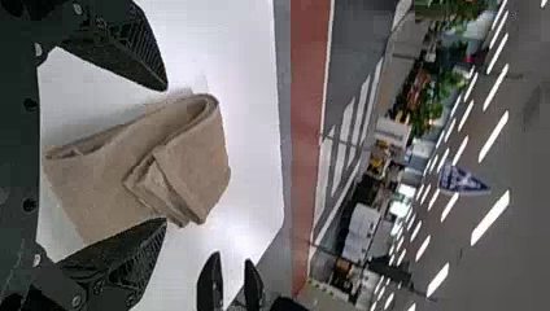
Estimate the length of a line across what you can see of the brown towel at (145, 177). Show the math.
True span ≈ 23.0 cm
Edges: (65, 210), (225, 146)
Span in the image = √((225 - 65)² + (210 - 146)²) = 172 px
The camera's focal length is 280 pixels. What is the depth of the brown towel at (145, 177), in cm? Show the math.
Distance = focal length × true span / span in the image = 280 × 23.0 / 172 = 37.4 cm
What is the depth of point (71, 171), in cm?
28.8
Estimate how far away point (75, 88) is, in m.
0.284
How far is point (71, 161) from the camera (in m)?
0.281
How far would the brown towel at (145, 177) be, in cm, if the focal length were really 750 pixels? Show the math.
Distance = focal length × true span / span in the image = 750 × 23.0 / 172 = 100.3 cm
